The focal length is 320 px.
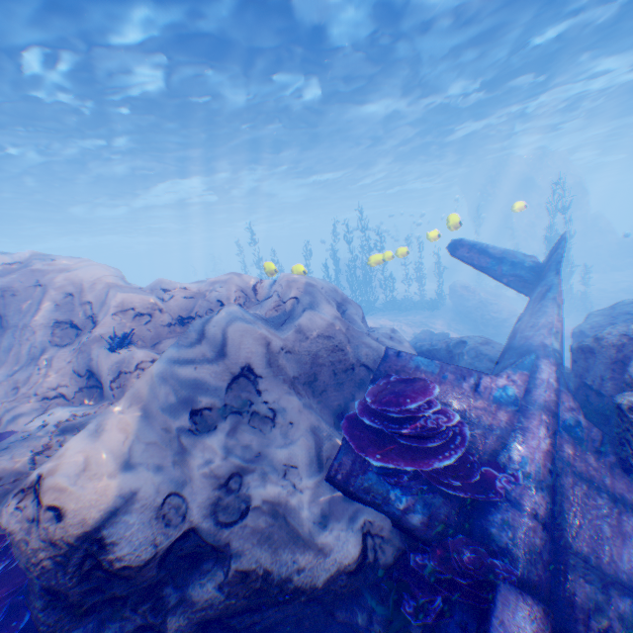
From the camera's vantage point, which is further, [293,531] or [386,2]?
[386,2]

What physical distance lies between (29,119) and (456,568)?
73.4ft

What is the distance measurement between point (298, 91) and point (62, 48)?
9273 millimetres

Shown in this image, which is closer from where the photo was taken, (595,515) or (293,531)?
(293,531)

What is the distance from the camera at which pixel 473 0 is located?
36.7 ft

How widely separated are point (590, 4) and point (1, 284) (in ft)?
70.9

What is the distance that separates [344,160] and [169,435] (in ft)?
90.6

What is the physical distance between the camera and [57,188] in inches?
967

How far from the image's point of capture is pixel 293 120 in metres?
18.4

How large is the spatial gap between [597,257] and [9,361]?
1635 inches

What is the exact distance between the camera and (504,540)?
3.95 metres

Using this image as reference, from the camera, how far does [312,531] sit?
4.13 m

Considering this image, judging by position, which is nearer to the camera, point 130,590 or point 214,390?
point 130,590

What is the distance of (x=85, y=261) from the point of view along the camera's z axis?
322 inches

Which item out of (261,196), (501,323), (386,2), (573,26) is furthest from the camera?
(261,196)

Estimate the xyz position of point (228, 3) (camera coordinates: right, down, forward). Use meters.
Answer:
(-2.76, -9.88, 9.99)

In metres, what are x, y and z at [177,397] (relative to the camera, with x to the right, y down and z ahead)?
(-2.07, 1.20, 4.72)

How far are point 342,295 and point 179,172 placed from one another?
22.4 m

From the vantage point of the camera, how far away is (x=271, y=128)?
751 inches

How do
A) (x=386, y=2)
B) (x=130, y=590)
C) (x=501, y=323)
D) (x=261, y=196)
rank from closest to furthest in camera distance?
(x=130, y=590), (x=386, y=2), (x=501, y=323), (x=261, y=196)

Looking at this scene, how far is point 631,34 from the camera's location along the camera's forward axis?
47.4 ft

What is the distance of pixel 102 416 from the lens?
4234 mm

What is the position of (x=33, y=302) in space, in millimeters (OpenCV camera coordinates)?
(-6397, -324, 7145)
